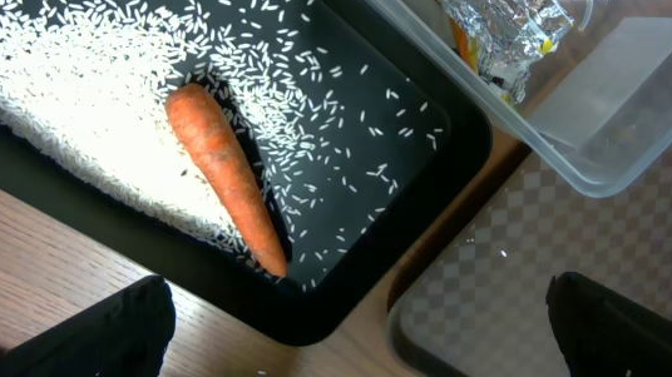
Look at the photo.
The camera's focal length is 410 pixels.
<question>is the black tray at [297, 316] on the gripper's right side
(a) No
(b) Yes</question>
<answer>a</answer>
<question>I want to know the distance between the gripper fingertips and the orange carrot at [199, 125].
(a) 0.29 metres
(b) 0.16 metres</question>
<answer>b</answer>
<question>remaining TCP advance to the black tray at [297, 316]?
(a) 0.13 metres
(b) 0.06 metres</question>
<answer>a</answer>
<question>vertical gripper-frame offset to the black tray at [297, 316]?
(a) up by 0.15 metres
(b) down by 0.15 metres</question>
<answer>b</answer>
